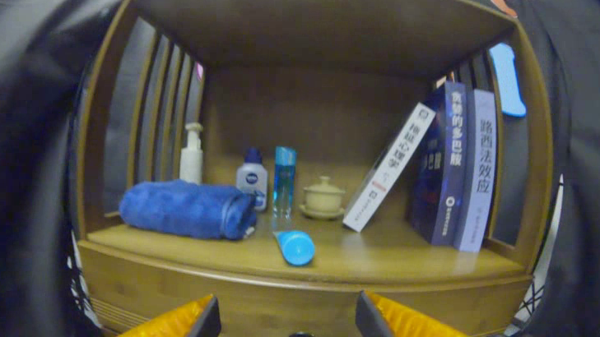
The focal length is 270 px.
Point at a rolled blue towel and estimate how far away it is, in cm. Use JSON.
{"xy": [188, 209], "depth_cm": 30.7}
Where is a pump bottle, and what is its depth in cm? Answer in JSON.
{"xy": [192, 153], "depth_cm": 49.9}
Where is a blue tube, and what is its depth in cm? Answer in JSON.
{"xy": [295, 246], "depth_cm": 24.8}
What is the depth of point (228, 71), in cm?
57.4
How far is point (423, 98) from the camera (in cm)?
54.4
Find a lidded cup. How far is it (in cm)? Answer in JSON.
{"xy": [323, 196], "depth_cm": 48.0}
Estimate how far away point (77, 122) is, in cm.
54.3
